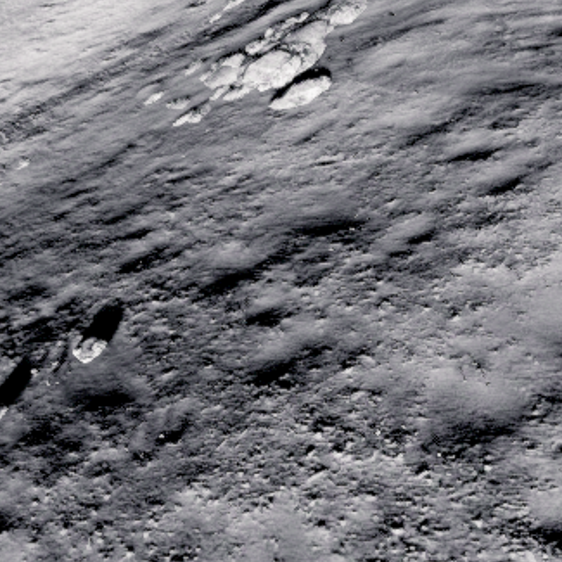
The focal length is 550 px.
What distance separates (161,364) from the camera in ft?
24.2

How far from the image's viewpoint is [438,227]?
25.5 ft

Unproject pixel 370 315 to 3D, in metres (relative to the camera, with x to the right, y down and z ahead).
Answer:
(1.04, 0.41, 6.90)

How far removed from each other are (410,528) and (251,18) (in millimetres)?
18674

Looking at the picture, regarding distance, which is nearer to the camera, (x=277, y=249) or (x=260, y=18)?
(x=277, y=249)

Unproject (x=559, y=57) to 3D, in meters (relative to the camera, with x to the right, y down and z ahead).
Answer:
(4.77, -3.91, 10.34)

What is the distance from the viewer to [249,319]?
7552 millimetres

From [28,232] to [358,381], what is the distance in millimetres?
9737

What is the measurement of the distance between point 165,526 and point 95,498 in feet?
3.32

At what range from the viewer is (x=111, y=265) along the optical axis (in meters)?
9.86

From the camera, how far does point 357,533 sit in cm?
492

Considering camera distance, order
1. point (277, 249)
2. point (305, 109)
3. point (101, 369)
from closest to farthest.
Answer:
point (101, 369)
point (277, 249)
point (305, 109)

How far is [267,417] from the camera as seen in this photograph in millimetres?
6097

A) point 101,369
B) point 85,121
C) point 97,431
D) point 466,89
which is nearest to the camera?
point 97,431

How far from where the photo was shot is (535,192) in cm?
773

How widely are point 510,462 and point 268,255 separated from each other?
4502mm

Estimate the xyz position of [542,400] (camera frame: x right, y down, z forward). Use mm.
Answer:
(2356, 1092, 5487)

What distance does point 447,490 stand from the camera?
5.04m

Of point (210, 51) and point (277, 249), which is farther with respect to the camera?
point (210, 51)

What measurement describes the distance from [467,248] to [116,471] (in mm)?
5035

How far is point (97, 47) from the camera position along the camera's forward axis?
84.5 feet

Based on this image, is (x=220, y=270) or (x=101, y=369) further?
(x=220, y=270)

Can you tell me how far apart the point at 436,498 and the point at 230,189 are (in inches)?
276
